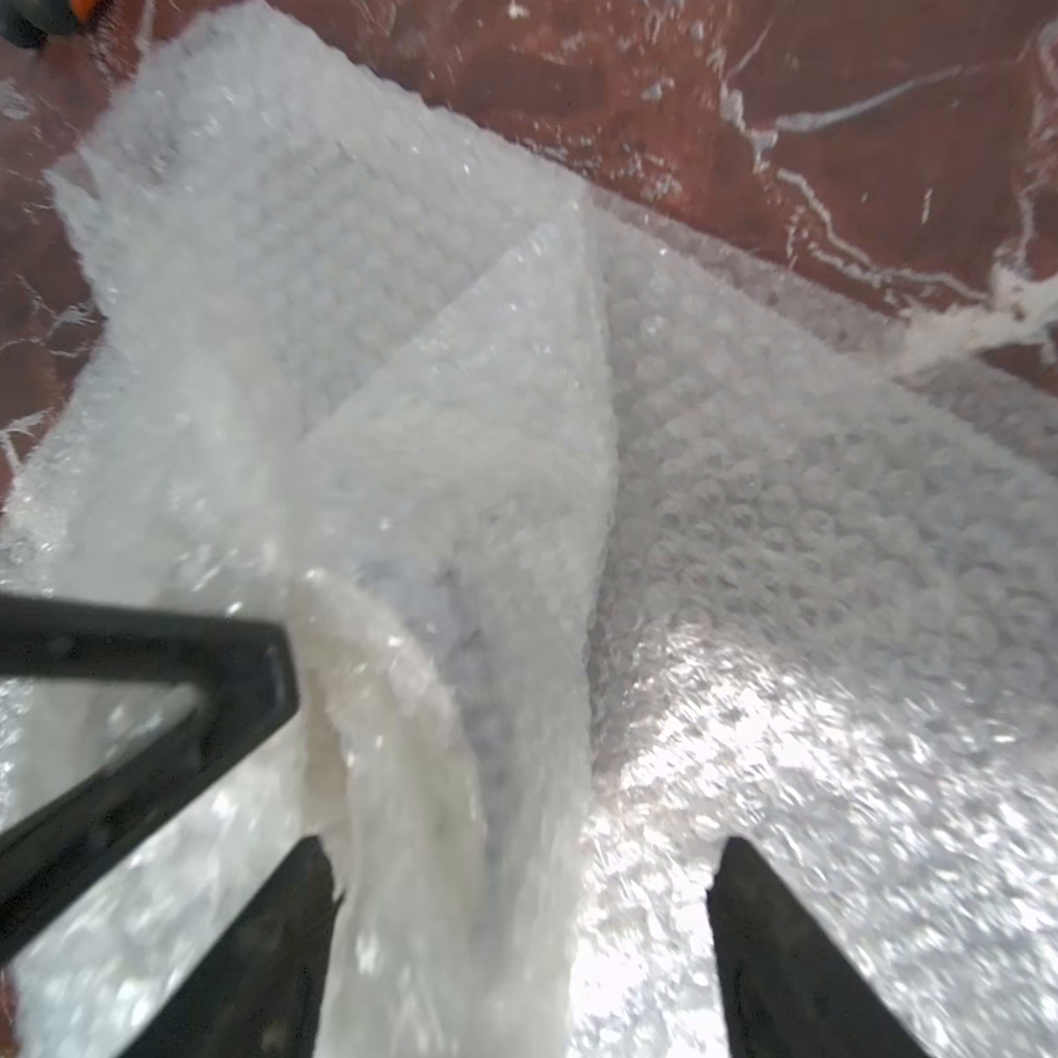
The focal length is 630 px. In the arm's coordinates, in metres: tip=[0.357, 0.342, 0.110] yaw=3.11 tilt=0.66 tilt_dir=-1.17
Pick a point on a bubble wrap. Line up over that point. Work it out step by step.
Bubble wrap: at (801, 735)
Where the gripper would land: (621, 739)
Error right in the image ≈ 0.048 m
Error up in the image ≈ 0.005 m
Image right, in the arm's axes = (cos(yaw), sin(yaw)) = (cos(3.11), sin(3.11)) = (-1.000, 0.032)
Image up, in the arm's axes = (-sin(yaw), cos(yaw)) = (-0.032, -1.000)
Move = error right × image right + error up × image up = 0.048 × (-1.000, 0.032) + 0.005 × (-0.032, -1.000) = (-0.048, -0.003) m
Goal = tip + move = (0.357, 0.342) + (-0.048, -0.003) = (0.309, 0.339) m
Distance to move = √((-0.048)² + (-0.003)²) = 0.048 m
Lined up before moving (within 0.02 m)? 0.048 ≥ 0.02, so no
